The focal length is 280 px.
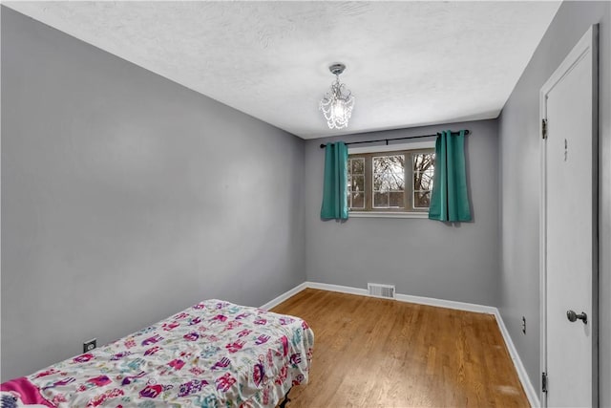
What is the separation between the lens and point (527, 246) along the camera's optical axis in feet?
6.90

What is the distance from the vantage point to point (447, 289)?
376cm

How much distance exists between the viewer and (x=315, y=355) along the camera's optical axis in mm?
2623

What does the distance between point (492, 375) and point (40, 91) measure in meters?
3.74

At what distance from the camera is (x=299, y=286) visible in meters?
4.46

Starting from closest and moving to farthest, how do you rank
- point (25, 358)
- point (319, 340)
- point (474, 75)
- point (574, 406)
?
1. point (574, 406)
2. point (25, 358)
3. point (474, 75)
4. point (319, 340)

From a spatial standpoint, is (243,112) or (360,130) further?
(360,130)

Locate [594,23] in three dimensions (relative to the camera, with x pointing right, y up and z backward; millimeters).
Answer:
(1138, 711, -1109)

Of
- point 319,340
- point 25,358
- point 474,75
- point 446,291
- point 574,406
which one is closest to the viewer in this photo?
point 574,406

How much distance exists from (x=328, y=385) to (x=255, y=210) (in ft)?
6.68

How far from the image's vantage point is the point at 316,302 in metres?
4.00

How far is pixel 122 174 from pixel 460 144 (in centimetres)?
370

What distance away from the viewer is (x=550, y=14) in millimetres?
1552

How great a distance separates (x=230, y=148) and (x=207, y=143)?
330 mm

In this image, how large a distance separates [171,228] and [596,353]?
2680 millimetres

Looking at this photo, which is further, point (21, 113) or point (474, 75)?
point (474, 75)

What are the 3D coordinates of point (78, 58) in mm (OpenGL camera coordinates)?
(-1462, 935, -1814)

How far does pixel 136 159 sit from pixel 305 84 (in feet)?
4.99

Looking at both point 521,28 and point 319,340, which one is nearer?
point 521,28

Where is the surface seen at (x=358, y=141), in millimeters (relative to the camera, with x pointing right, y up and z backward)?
(802, 939, -4258)

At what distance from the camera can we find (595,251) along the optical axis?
1105 millimetres

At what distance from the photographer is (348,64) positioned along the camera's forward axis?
2123mm

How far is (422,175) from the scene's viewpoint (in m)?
3.97
